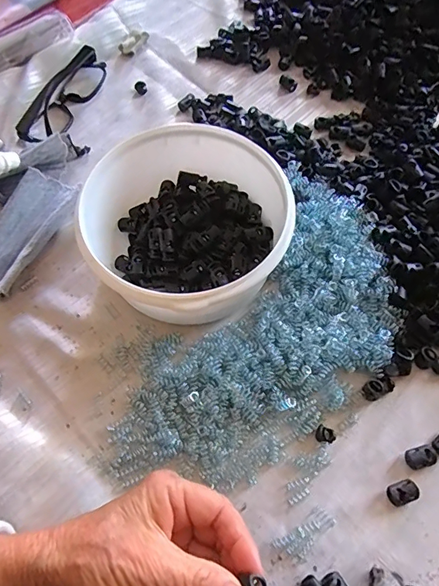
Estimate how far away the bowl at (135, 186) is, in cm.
35.4
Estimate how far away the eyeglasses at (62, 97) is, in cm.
47.3
